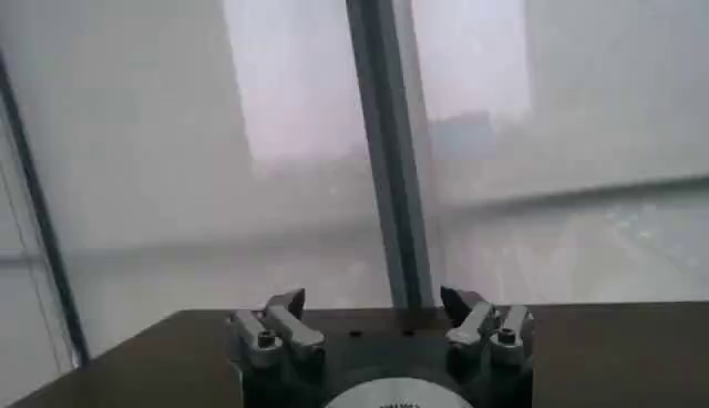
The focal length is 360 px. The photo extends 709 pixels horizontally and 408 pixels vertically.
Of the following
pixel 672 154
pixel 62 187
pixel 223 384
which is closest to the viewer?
pixel 223 384

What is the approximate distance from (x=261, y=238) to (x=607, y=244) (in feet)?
2.54

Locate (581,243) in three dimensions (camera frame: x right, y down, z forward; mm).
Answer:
(448, 68, 717)

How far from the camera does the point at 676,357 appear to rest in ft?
1.33

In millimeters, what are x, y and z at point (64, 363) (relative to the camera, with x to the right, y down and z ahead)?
(-991, 521, 1210)

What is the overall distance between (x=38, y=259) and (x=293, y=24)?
3.648 ft

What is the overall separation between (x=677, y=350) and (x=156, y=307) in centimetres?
116.6

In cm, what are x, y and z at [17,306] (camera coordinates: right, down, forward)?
(-116.4, 33.3, 122.4)

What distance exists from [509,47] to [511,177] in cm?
26.0

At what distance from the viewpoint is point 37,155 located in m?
1.11

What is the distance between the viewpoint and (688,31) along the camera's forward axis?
628 millimetres

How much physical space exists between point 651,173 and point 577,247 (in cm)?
18.7

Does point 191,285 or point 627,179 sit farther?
point 191,285

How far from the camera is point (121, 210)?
1.05m

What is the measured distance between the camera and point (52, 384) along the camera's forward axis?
1.975 ft

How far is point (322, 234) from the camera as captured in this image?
2.912 feet

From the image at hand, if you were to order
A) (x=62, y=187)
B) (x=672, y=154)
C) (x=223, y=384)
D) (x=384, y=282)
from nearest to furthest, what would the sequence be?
1. (x=223, y=384)
2. (x=672, y=154)
3. (x=384, y=282)
4. (x=62, y=187)

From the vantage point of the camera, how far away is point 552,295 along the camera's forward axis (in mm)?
748

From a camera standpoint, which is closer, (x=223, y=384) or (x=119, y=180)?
(x=223, y=384)

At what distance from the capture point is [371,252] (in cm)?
86.1

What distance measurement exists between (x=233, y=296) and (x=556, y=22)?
3.209 ft

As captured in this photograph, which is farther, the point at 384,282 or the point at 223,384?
the point at 384,282

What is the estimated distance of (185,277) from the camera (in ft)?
3.33
